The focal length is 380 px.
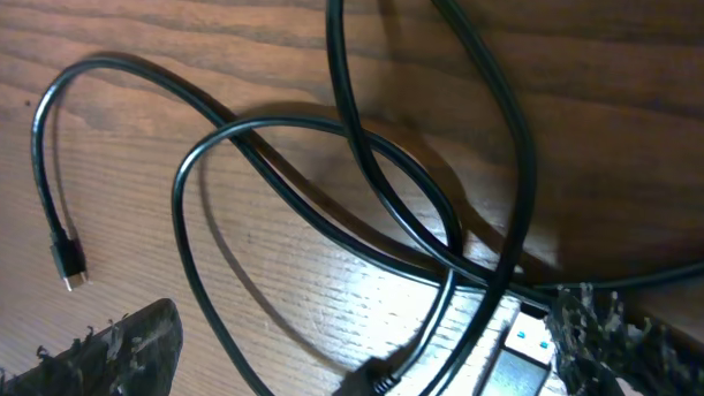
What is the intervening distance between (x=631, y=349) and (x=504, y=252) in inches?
1.51

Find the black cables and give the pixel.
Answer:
(456, 260)

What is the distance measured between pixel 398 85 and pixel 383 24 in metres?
0.018

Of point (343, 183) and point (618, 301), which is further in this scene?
point (343, 183)

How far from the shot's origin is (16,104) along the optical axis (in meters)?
0.195

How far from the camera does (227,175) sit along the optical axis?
0.144 m

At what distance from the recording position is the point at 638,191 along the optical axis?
0.295ft

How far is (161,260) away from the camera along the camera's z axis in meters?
0.171

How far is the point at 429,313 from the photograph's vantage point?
11.7cm

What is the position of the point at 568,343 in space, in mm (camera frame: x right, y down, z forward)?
(51, 35, 88)

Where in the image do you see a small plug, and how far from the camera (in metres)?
[69,260], 0.192 metres

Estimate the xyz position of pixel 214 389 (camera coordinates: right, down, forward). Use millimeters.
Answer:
(-64, 89, 173)

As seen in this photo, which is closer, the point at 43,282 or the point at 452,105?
the point at 452,105

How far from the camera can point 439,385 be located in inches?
4.76

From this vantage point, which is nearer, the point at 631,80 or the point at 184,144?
the point at 631,80

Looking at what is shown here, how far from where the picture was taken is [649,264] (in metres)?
0.092

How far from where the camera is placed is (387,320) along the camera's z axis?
0.127 m

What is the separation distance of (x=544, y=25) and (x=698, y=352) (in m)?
0.089

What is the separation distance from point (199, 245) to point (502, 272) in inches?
4.71
